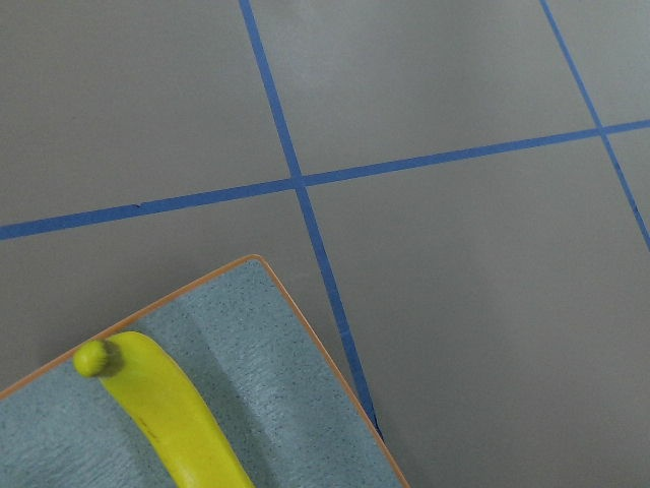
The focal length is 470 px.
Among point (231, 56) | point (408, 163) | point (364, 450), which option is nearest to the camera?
point (364, 450)

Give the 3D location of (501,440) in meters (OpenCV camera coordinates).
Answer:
(0.157, 0.174, 0.420)

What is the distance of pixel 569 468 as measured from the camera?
43.7 cm

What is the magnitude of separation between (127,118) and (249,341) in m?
0.21

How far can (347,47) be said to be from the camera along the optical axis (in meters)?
0.47

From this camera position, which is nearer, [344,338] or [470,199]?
[344,338]

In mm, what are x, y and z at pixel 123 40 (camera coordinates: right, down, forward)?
(-170, -174, 398)

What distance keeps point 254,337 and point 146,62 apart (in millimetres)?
253

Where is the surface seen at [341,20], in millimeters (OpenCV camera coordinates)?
(17, -230, 482)

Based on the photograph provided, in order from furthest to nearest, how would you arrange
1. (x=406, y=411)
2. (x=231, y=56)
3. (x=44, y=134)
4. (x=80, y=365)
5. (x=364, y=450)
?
(x=231, y=56), (x=406, y=411), (x=44, y=134), (x=364, y=450), (x=80, y=365)

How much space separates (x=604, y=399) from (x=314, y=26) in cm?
47.1

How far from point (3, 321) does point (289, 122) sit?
27.2cm

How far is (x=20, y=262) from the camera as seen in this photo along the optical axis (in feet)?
1.08

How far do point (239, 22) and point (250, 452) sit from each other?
369 mm

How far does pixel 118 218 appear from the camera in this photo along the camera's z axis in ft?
1.18

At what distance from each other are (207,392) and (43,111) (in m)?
0.25

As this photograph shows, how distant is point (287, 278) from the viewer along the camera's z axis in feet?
1.28

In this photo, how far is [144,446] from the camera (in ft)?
0.92

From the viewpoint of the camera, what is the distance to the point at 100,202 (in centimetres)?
35.7

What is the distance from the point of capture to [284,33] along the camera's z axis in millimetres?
454

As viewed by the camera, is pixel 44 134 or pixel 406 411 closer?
pixel 44 134

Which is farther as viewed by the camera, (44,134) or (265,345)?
(44,134)

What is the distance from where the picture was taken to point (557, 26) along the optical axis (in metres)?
0.60
